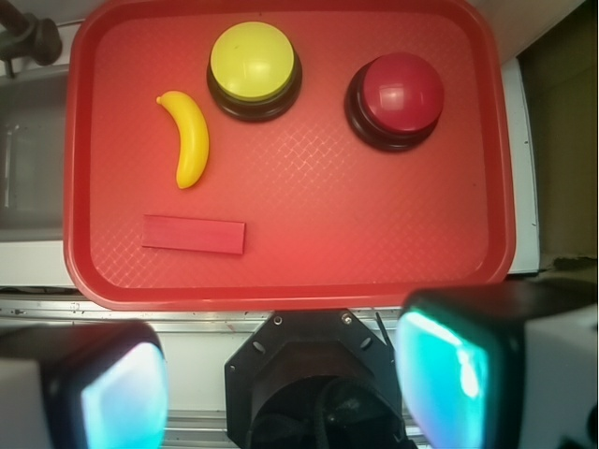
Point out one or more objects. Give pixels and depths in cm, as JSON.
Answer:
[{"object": "red-domed button", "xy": [402, 92], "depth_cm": 25.6}, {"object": "small curved yellow banana", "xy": [189, 139], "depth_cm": 26.8}, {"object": "red tray", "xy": [374, 235], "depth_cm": 28.7}, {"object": "yellow button", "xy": [251, 58], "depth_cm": 25.1}, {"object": "red rectangular block", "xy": [194, 235], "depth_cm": 27.6}]

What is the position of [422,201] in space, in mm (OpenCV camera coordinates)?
(130, -26, 289)

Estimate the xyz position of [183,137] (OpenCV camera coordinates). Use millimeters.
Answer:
(-89, -80, 270)

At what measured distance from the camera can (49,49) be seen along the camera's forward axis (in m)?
0.284

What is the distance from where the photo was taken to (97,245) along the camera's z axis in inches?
11.12

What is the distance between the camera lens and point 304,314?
0.281 meters

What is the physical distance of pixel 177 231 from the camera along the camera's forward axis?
0.904 feet

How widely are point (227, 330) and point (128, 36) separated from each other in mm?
307

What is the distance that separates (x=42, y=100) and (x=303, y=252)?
31.2 cm

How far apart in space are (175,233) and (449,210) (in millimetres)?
256

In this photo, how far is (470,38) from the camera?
0.956 feet

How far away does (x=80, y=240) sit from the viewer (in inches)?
10.84

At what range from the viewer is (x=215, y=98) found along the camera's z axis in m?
0.277

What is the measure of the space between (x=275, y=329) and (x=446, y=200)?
0.661ft

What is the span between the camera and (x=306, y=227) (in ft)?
0.936
